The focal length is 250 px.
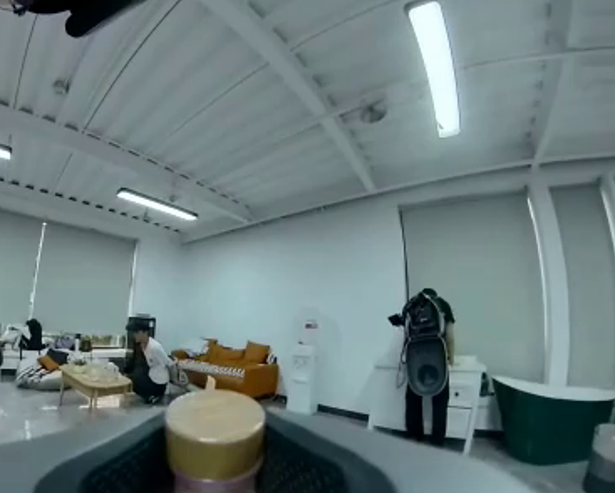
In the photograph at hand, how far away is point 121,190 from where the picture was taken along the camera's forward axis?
2112 millimetres

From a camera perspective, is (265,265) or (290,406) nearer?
(290,406)

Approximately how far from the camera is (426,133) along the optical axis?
2.30 meters

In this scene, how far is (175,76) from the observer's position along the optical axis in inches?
56.18

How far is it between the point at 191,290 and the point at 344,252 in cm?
265.0

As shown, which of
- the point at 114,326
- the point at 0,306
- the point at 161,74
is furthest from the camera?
the point at 114,326

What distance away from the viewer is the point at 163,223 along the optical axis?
12.790 ft

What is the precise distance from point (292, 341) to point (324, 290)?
74.1 centimetres

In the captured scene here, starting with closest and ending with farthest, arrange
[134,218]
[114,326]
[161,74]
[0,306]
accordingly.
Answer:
[161,74]
[0,306]
[114,326]
[134,218]

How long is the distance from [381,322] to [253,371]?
152.5 centimetres

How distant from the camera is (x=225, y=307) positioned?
11.737ft

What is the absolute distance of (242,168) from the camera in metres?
2.64

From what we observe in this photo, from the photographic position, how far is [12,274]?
6.054 ft

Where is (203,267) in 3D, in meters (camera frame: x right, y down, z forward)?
(-1.742, 0.337, 3.994)

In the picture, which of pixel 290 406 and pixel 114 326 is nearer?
pixel 290 406

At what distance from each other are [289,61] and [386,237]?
2.10m

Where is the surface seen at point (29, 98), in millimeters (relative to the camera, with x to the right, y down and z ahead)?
(-1968, -1301, 1032)

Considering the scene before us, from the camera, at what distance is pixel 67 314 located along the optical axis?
2452mm

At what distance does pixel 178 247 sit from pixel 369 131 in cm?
370.9

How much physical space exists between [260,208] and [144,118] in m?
2.05

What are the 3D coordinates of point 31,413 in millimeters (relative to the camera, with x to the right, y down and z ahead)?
(-2309, 1466, 991)

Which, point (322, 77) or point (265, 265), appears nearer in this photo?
point (322, 77)

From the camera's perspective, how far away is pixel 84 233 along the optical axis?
2.89 metres
